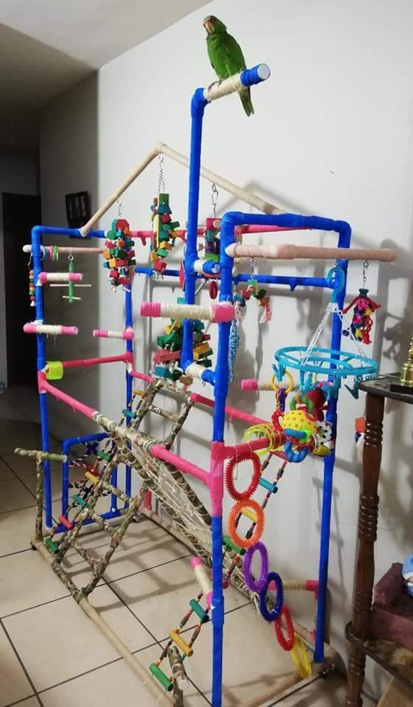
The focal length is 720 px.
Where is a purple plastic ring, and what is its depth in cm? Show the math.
Pixel: (264, 567)
Edge pixels: (254, 591), (258, 542)
Size in pixels = √((258 - 254)² + (591 - 542)²) = 49 px
True size ≈ 12.5 cm
Distance from the camera = focal length × true size / size in pixels = 720 × 12.5 / 49 = 183.7 cm
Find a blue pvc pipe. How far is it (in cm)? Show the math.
Pixel: (329, 469)
Edge pixels: (317, 660), (344, 230)
Size in pixels = √((344 - 317)² + (660 - 230)²) = 431 px
True size ≈ 114.2 cm
Distance from the camera = focal length × true size / size in pixels = 720 × 114.2 / 431 = 190.8 cm
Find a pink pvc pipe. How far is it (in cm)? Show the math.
Pixel: (228, 410)
Edge pixels: (191, 395), (266, 423)
Size in pixels = √((266 - 191)² + (423 - 395)²) = 80 px
True size ≈ 24.0 cm
Distance from the camera = focal length × true size / size in pixels = 720 × 24.0 / 80 = 216.0 cm
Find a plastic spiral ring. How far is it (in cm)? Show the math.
Pixel: (257, 526)
Edge pixels: (243, 548), (249, 498)
Size in pixels = √((249 - 243)² + (548 - 498)²) = 50 px
True size ≈ 11.3 cm
Distance from the camera = focal length × true size / size in pixels = 720 × 11.3 / 50 = 162.7 cm
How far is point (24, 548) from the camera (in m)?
2.645
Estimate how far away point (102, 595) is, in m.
2.350
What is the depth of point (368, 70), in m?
1.814
